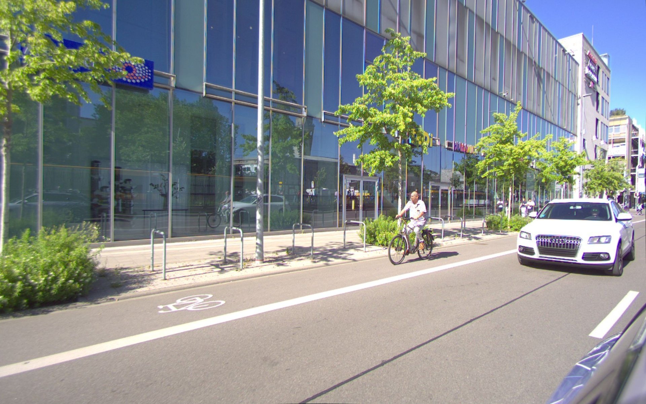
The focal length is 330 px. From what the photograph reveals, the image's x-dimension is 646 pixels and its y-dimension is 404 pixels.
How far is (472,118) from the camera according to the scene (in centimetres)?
2240

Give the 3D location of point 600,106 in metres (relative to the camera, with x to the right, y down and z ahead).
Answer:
(39.12, -12.25, 46.35)

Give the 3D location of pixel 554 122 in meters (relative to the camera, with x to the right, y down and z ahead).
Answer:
(23.79, -7.36, 33.67)

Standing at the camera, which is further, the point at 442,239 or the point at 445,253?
the point at 442,239

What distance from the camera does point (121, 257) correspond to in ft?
25.8

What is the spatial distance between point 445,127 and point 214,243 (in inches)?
623

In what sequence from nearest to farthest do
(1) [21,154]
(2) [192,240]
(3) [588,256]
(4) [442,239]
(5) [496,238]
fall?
(3) [588,256] → (1) [21,154] → (2) [192,240] → (4) [442,239] → (5) [496,238]

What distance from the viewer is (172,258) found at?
802 centimetres

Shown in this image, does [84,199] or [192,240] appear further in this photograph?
[192,240]

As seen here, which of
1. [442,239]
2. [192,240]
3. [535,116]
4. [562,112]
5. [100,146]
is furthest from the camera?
[562,112]

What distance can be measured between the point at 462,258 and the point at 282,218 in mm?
9129

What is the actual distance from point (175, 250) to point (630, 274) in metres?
10.5

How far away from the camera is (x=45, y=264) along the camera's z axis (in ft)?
15.9

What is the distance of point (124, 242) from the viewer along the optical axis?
9.29 metres

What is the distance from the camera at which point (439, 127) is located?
1977 centimetres

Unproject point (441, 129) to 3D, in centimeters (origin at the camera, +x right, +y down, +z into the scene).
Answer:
(734, -394, 1992)

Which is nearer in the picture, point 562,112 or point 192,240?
point 192,240

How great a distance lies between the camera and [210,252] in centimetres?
884

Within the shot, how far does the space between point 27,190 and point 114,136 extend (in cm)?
232

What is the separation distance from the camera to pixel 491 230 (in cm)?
1632

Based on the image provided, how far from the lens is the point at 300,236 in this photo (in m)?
12.2

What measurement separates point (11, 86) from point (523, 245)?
10.3m

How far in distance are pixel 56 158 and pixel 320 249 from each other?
23.6 feet
